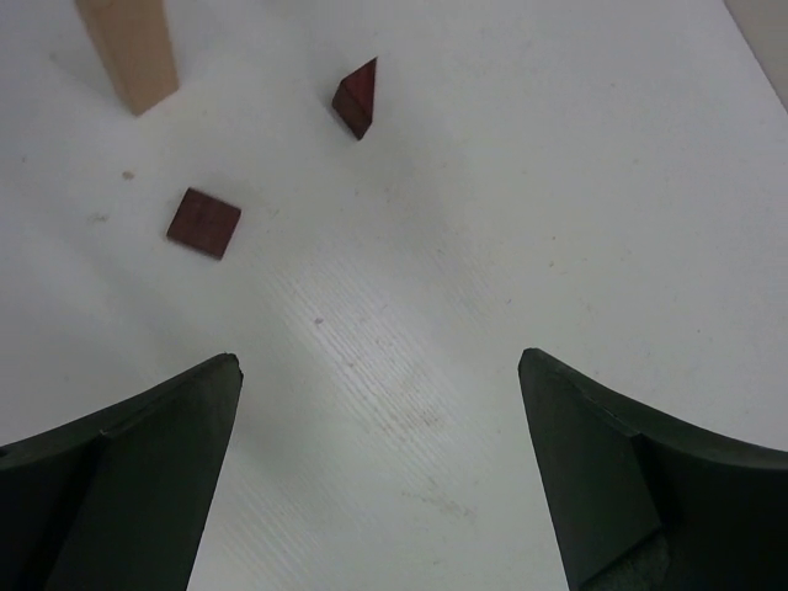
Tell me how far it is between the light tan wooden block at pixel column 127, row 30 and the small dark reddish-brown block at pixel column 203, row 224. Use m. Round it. 0.09 m
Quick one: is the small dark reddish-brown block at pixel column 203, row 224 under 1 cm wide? No
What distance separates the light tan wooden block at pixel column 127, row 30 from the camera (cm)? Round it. 20 cm
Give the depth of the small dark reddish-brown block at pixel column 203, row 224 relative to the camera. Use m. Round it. 0.26 m
